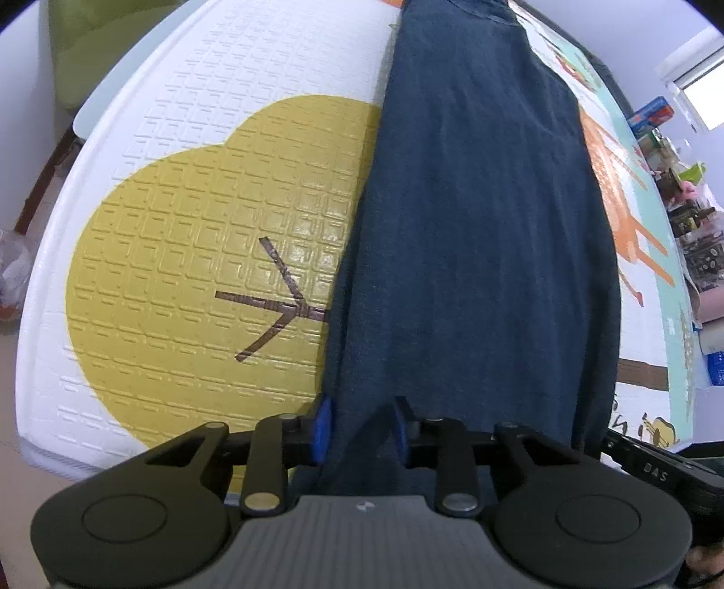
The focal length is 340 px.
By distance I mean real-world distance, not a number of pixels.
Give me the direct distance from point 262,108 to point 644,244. about 55.0 cm
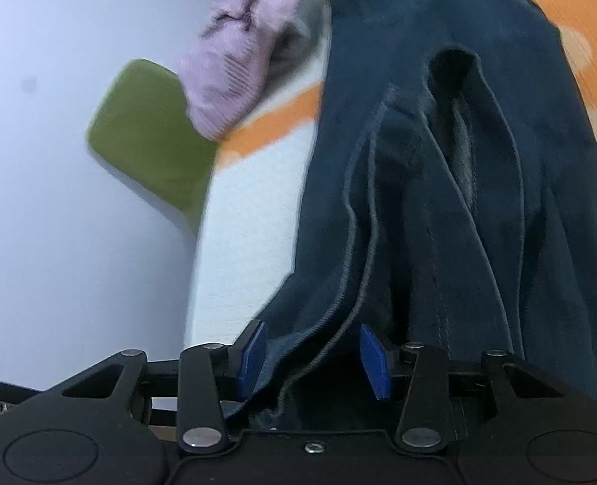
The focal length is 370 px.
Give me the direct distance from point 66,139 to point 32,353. about 71.6 cm
